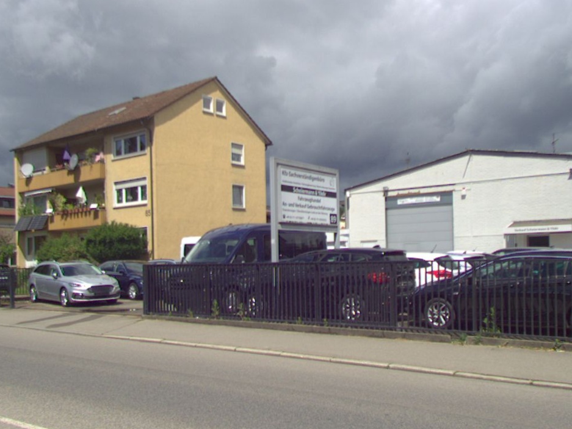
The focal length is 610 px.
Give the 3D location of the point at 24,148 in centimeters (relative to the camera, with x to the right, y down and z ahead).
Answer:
(-1762, -428, 4089)

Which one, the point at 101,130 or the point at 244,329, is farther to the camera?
the point at 101,130

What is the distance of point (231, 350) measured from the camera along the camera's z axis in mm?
10627

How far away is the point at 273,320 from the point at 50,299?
11259 millimetres

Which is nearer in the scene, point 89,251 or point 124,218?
point 89,251

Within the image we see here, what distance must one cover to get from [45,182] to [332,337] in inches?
1307

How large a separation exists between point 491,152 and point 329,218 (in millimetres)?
18374

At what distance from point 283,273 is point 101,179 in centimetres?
2504

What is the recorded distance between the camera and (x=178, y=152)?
35.1m

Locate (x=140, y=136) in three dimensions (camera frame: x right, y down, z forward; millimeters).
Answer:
(-8294, -4295, 34669)

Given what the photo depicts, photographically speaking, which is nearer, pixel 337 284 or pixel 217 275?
pixel 337 284

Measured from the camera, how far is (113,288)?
66.0ft

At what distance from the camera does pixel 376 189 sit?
35.0 metres

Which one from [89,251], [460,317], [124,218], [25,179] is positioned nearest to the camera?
[460,317]

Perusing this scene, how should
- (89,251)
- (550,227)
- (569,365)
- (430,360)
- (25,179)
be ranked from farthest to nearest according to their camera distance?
1. (25,179)
2. (89,251)
3. (550,227)
4. (430,360)
5. (569,365)

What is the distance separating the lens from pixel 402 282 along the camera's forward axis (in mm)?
11131

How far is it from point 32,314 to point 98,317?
2845mm

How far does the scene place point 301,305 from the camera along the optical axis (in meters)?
12.5

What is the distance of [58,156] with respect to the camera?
1564 inches

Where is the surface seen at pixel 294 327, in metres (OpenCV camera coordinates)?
(0.17, 2.26, 12.40)

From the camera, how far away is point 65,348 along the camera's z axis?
11.1 metres

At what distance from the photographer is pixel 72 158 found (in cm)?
3714

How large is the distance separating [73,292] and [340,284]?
1087 cm
